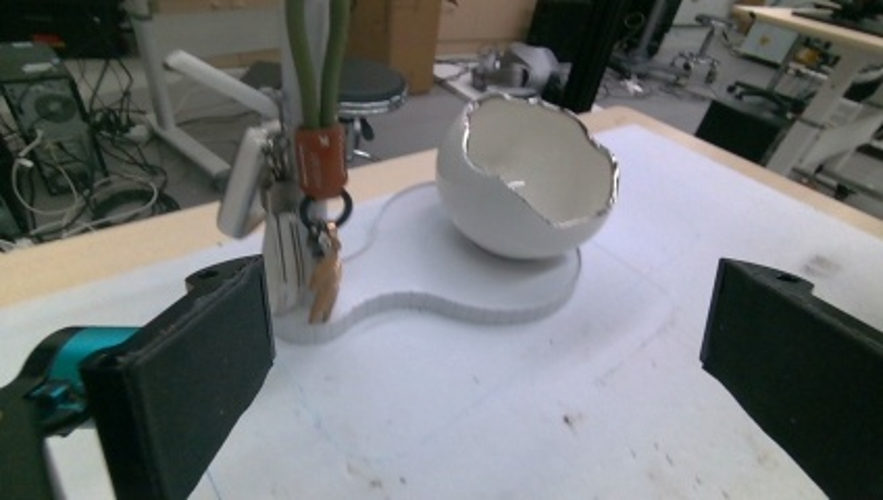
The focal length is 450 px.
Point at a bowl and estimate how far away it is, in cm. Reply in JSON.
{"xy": [527, 178], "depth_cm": 38.6}
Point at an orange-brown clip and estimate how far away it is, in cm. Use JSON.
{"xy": [319, 161], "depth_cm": 20.6}
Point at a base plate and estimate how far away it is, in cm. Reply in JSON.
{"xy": [469, 298], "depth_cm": 31.0}
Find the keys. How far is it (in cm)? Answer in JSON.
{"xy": [325, 280], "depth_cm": 25.2}
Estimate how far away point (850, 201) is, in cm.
209.4
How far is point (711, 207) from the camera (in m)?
0.503
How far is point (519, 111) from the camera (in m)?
0.346
